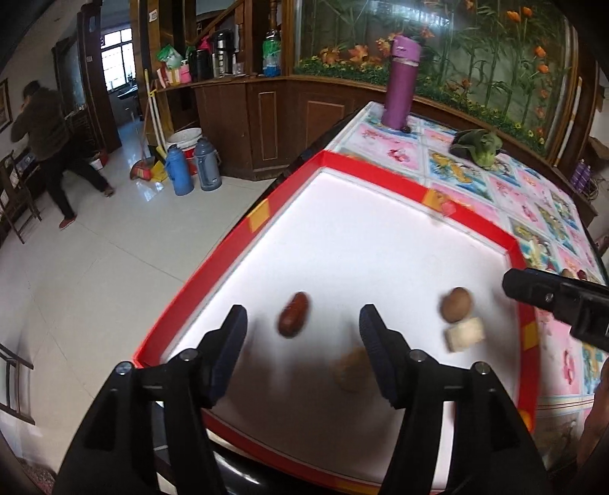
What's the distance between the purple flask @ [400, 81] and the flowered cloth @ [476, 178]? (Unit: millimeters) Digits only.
248
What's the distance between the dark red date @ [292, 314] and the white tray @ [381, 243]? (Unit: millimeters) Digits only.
105
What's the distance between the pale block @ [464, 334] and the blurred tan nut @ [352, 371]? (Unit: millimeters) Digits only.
79
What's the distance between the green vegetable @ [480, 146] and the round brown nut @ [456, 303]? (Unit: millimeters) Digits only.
401
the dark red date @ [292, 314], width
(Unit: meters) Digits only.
0.016
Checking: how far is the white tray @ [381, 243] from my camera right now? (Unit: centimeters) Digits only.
19.2
